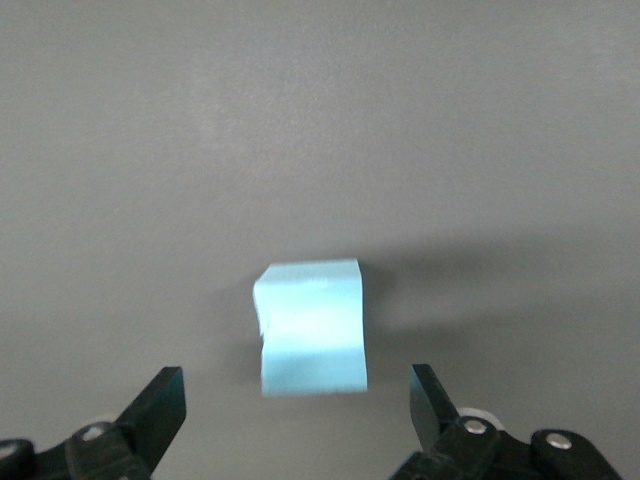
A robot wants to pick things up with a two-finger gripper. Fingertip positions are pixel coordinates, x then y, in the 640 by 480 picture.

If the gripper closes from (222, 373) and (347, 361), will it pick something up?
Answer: No

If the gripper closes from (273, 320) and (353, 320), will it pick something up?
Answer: No

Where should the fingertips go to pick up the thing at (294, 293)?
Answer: [[250, 324], [378, 315]]

